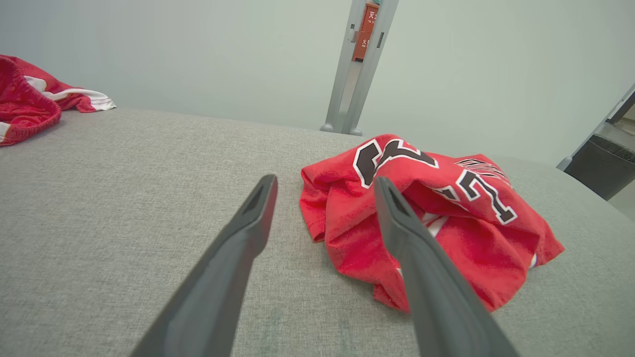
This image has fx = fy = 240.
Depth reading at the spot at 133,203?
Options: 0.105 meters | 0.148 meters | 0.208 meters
0.208 meters
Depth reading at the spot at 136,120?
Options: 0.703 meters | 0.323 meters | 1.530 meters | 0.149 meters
0.323 meters
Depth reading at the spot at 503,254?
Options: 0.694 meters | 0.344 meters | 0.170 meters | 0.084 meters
0.170 meters
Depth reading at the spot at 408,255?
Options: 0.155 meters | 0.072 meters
0.072 meters
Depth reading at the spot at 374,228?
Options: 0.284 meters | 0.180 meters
0.180 meters
